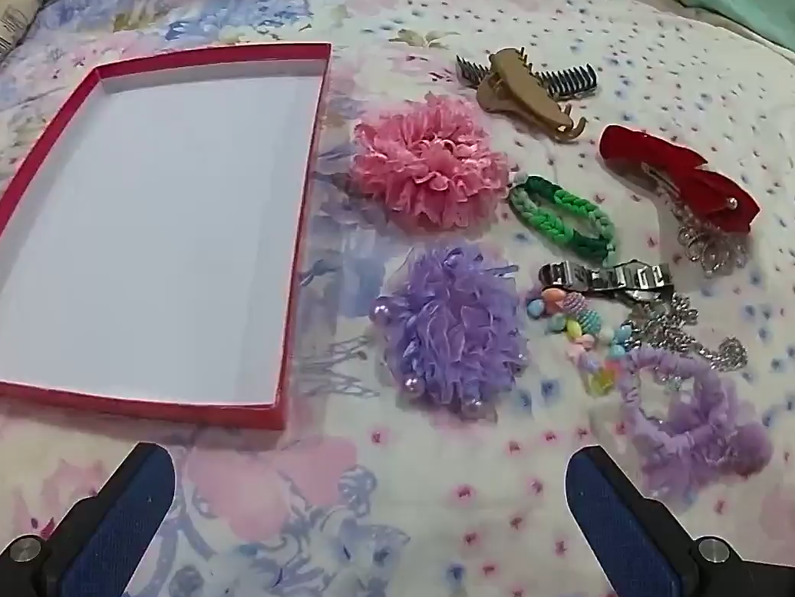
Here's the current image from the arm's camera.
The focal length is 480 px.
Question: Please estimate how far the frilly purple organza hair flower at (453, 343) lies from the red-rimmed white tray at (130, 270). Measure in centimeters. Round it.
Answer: approximately 18 cm

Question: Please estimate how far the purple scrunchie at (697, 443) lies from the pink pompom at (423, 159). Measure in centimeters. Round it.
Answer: approximately 20 cm

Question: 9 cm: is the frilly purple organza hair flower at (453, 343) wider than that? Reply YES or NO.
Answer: NO

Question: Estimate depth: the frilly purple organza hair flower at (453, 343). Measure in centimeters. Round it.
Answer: approximately 20 cm

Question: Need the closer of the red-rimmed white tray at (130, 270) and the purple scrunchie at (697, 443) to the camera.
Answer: the purple scrunchie

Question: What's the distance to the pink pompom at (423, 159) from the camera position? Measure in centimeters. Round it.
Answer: approximately 25 cm

